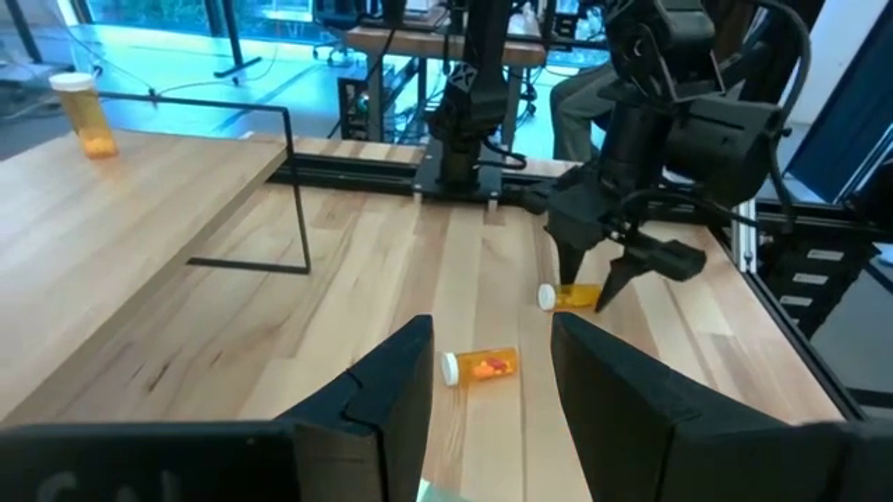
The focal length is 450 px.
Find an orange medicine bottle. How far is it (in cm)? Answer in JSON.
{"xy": [568, 297], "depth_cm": 47.5}
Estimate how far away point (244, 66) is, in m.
3.884
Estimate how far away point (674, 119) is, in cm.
36.6
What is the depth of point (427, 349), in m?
0.088
